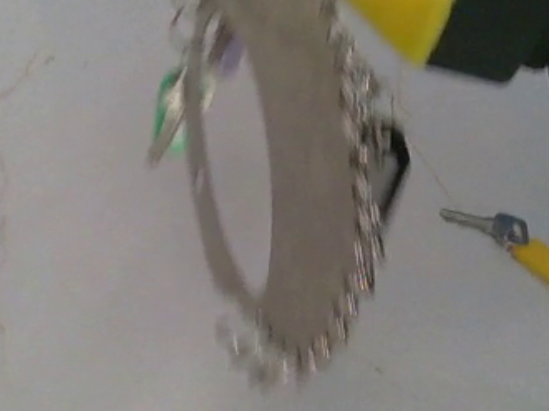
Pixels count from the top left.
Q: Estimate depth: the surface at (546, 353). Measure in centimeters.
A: 35.1 cm.
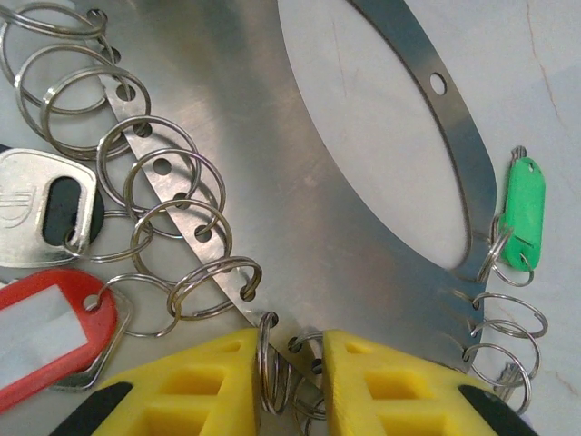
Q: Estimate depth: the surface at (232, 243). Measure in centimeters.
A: 9.5 cm.
